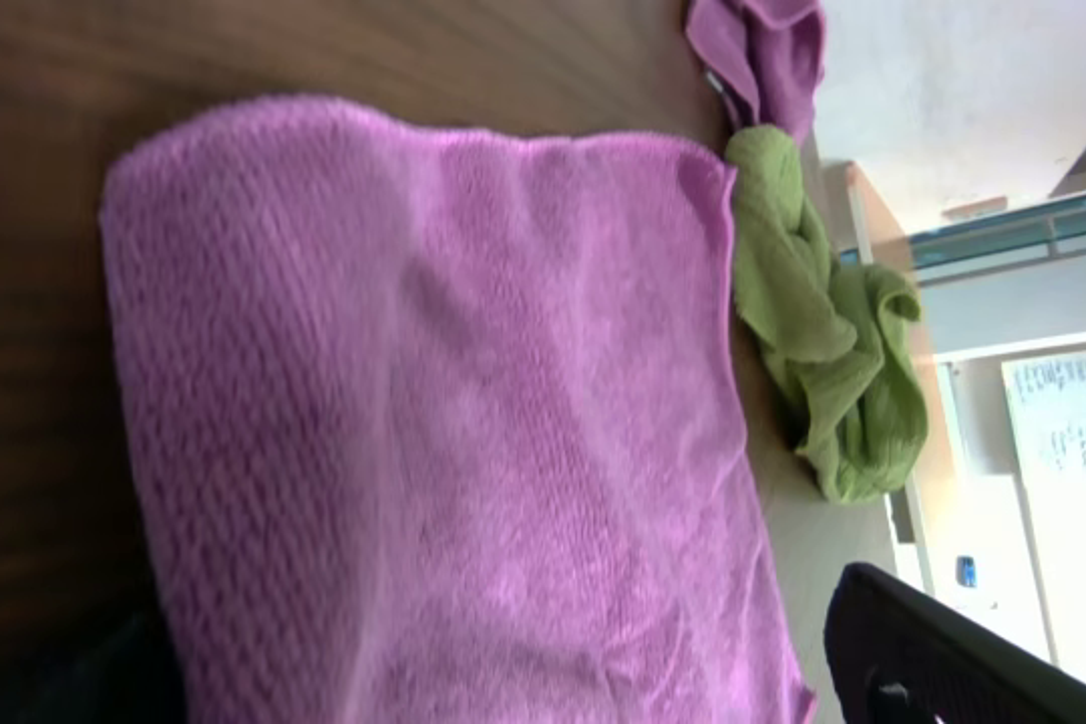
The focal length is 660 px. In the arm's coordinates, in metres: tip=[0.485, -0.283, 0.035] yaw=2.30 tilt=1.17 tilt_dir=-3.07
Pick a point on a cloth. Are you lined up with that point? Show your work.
Cloth: pixel (825, 310)
Going straight down, the gripper lands at: (329, 593)
Error right in the picture ~ 0.271 m
Error up in the picture ~ 0.149 m
Picture right, in the arm's axes = (cos(yaw), sin(yaw)) = (cos(2.30), sin(2.30)) = (-0.666, 0.746)
Picture up, in the arm's axes = (-sin(yaw), cos(yaw)) = (-0.746, -0.666)
Move = error right * picture right + error up * picture up = 0.271 * (-0.666, 0.746) + 0.149 * (-0.746, -0.666) = (-0.292, 0.103) m
New position = tip + move = (0.485, -0.283) + (-0.292, 0.103) = (0.193, -0.180) m
Length of the move = sqrt((-0.292)**2 + 0.103**2) = 0.310 m
Lined up (within 0.02 m)? 0.310 >= 0.02, so no
